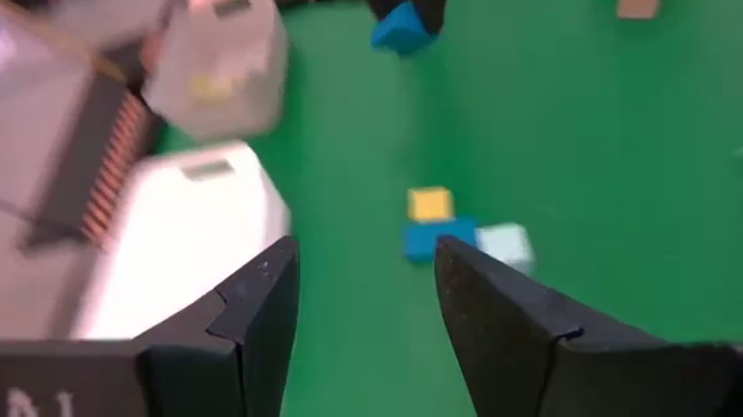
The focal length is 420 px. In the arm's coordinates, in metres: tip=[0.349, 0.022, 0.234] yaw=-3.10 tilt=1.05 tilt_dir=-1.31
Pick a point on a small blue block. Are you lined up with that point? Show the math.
Small blue block: pixel (401, 35)
Where the gripper would land, going straight down: (471, 413)
Offset right in the image ≈ 0.013 m (measured in the arm's xy plane; from this camera angle, the point appears left of the landing spot)
Offset up in the image ≈ 0.189 m
Image right, in the arm's axes = (cos(yaw), sin(yaw)) = (cos(-3.10), sin(-3.10)) = (-0.999, -0.042)
Image up, in the arm's axes = (-sin(yaw), cos(yaw)) = (0.042, -0.999)
Move = offset right × image right + offset up × image up = 0.013 × (-0.999, -0.042) + 0.189 × (0.042, -0.999) = (-0.005, -0.189) m
Target = tip + move = (0.349, 0.022) + (-0.005, -0.189) = (0.344, -0.167) m
Distance to move = √((-0.005)² + (-0.189)²) = 0.189 m
Lined up (within 0.02 m)? 0.189 ≥ 0.02, so no
